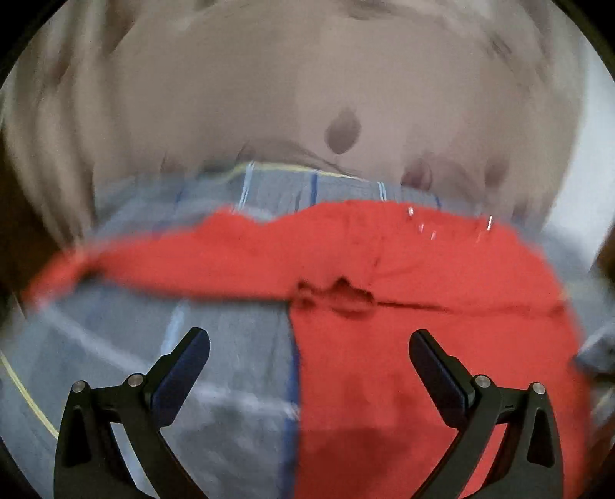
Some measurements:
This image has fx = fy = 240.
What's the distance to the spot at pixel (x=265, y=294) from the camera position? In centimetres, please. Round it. around 19 centimetres
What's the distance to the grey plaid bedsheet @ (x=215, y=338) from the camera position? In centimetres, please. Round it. around 17 centimetres
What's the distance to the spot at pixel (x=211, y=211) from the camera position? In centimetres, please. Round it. around 30 centimetres
